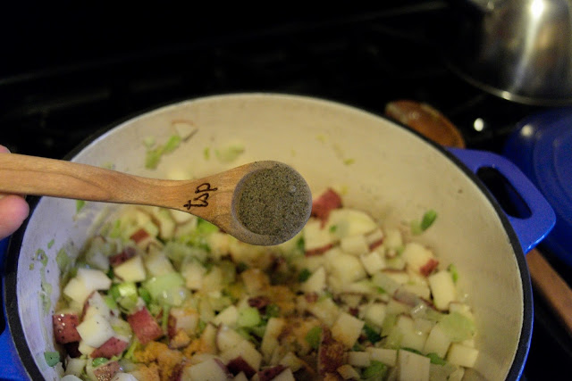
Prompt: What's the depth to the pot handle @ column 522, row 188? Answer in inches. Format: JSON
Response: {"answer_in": 11.9}

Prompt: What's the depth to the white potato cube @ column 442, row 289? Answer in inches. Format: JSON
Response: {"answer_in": 12.9}

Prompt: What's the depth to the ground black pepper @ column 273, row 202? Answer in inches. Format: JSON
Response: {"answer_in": 11.0}

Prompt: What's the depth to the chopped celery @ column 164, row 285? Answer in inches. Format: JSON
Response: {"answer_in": 12.8}

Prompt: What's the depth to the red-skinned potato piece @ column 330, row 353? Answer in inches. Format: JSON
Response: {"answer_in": 12.0}

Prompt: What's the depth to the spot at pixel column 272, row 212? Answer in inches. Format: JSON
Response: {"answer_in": 11.0}

